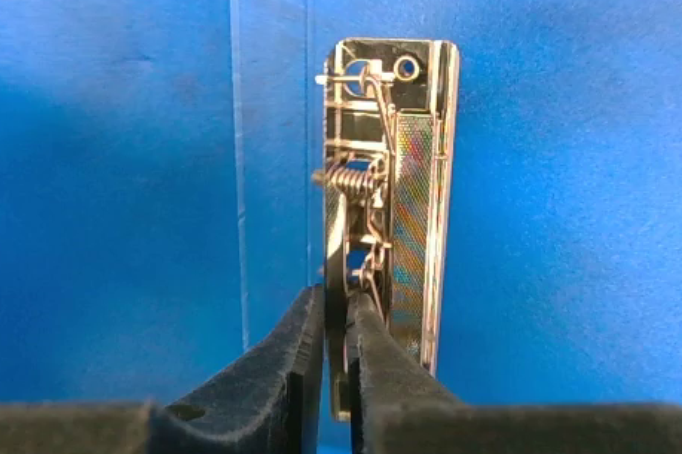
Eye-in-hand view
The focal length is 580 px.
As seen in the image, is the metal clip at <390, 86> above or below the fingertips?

above

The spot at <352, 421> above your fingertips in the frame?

no

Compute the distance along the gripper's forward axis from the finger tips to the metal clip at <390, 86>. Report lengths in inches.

1.2 inches

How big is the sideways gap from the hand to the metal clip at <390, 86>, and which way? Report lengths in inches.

0.5 inches right

